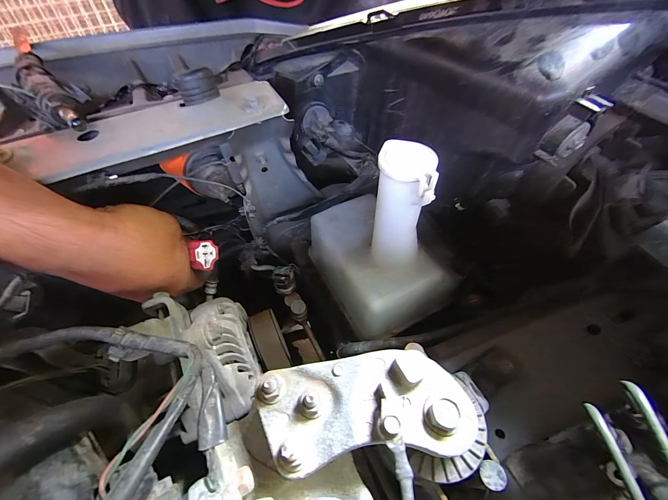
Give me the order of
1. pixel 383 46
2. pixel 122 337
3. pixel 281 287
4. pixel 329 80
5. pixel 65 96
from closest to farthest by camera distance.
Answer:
pixel 122 337 → pixel 65 96 → pixel 383 46 → pixel 329 80 → pixel 281 287

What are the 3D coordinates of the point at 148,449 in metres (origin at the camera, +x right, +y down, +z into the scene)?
(-0.088, 0.095, 0.137)

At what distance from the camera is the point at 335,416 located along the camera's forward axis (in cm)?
19.2

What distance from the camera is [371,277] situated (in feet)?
0.98

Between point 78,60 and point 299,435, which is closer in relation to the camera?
point 299,435

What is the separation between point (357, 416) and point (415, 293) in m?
0.14

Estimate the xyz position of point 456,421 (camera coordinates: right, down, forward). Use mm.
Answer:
(75, 106, 177)

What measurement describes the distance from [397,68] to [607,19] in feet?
0.46

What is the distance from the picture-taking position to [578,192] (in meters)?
0.23

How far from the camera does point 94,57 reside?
11.33 inches

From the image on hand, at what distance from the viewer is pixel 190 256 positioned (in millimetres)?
276

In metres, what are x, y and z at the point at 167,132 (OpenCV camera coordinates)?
(-0.127, -0.090, 0.220)

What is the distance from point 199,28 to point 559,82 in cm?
34.0

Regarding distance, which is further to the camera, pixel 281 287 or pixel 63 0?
pixel 63 0

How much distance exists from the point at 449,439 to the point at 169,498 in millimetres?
161

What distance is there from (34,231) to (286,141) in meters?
0.22

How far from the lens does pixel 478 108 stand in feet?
0.70

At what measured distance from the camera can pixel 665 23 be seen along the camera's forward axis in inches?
6.70

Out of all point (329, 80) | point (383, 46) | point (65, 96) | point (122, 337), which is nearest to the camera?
point (122, 337)

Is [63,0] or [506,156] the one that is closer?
[506,156]

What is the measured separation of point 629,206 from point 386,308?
0.20 m

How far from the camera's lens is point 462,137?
0.763ft

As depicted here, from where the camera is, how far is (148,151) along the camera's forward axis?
0.693ft
